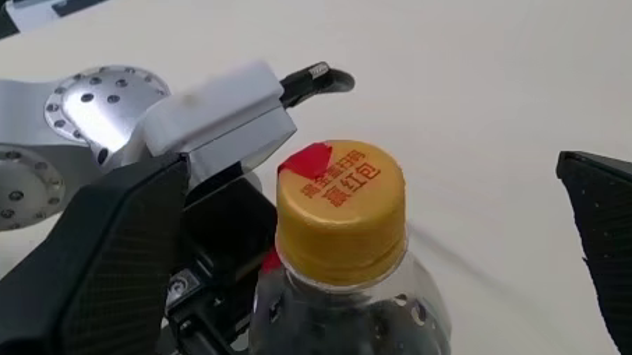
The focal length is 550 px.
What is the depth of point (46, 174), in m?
0.23
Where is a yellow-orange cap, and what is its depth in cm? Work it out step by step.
Pixel: (342, 210)
Edges: (341, 140), (341, 285)
Span in the image = 285 - 140 = 145 px
Actual span: about 3.2 cm
Depth = focal length * actual span / span in the image = 550 * 3.2 / 145 = 12.1 cm
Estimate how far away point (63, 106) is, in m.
0.24
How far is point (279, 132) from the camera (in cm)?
16.3
